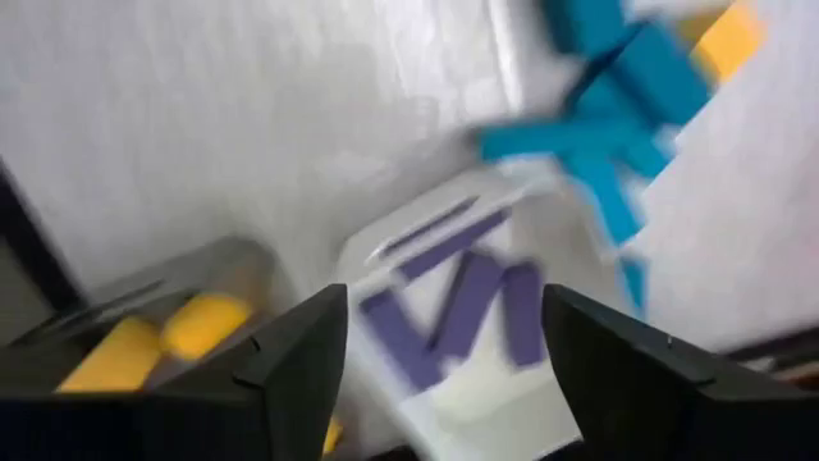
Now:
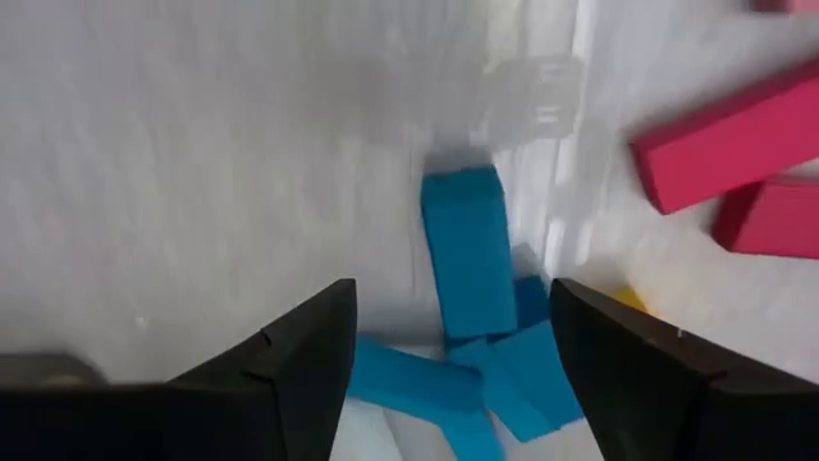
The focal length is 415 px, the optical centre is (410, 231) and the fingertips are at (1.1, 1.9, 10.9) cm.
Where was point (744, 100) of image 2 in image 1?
out of view
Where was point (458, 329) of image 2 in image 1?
[597, 41]
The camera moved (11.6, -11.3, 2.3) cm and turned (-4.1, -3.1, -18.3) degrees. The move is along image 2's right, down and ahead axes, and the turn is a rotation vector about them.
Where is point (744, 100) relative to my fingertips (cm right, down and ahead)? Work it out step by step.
Same point in image 1: out of view, so can't triangulate
Depth ≈ 14.3 cm
Right of the camera ≈ 11.7 cm
Down from the camera ≈ -4.6 cm
Offset = (right, down, depth) − fingertips = (11.7, -4.6, 14.3) − (1.1, 1.9, 10.9) = (10.6, -6.5, 3.4) cm
Is that point where the fingertips would close? no
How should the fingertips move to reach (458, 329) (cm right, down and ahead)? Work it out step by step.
Same point in image 1: (597, 41)
Lens distortion: small
Without the rotation = (597, 41) rotated by (4.1, 3.1, 18.3) degrees = (690, 75)
Parallax in y = 75 − 329 = -254 px
Pixels from centre = 75 − 231 = -156 px
Depth = (focal length × move down − pixels from centre × move ahead) ÷ parallax = (415 × (-11.3) − (-156) × 2.3) ÷ (-254) = (-4689.5 − (-358.8)) ÷ (-254) = -4330.7 ÷ (-254) = 17.1 cm
Right of the camera = (x − centre x) × depth ÷ focal length = (458 − 410) × 17.1 ÷ 415 = 2.0 cm
Down from the camera = (y − centre y) × depth ÷ focal length = (329 − 231) × 17.1 ÷ 415 = 4.0 cm
Offset = (right, down, depth) − fingertips = (2.0, 4.0, 17.1) − (1.1, 1.9, 10.9) = (0.9, 2.1, 6.2) cm
Is that point where the fingertips would close? no
